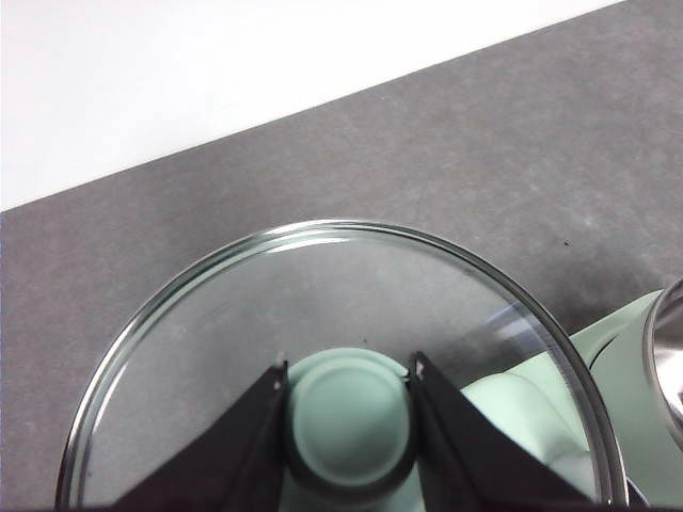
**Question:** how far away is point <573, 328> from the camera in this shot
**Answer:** roughly 42.7 centimetres

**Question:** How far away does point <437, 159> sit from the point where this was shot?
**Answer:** roughly 53.3 centimetres

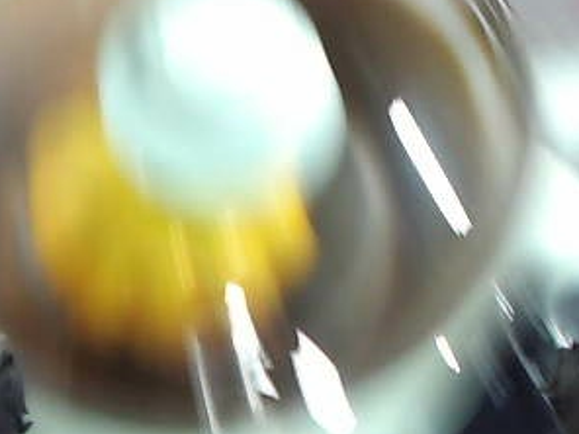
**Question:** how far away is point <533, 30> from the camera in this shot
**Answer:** roughly 38.1 centimetres

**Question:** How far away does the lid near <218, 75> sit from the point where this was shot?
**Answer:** roughly 16.1 centimetres

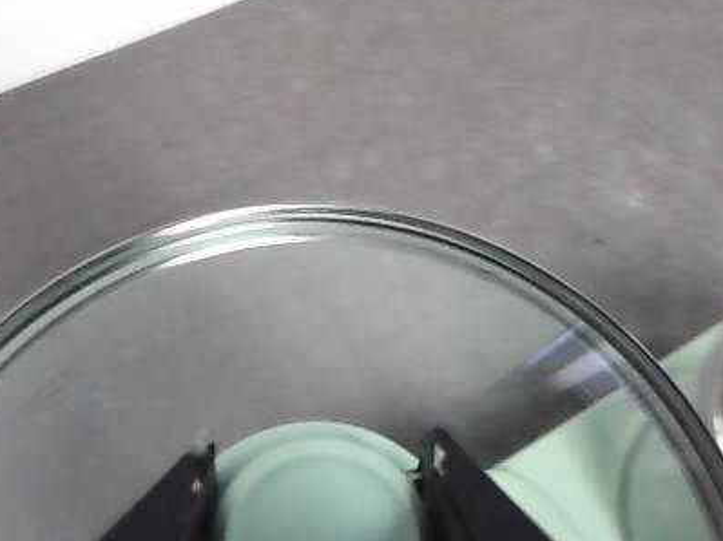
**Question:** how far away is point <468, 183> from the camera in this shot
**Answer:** roughly 50.4 centimetres

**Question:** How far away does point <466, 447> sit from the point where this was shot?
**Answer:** roughly 38.3 centimetres

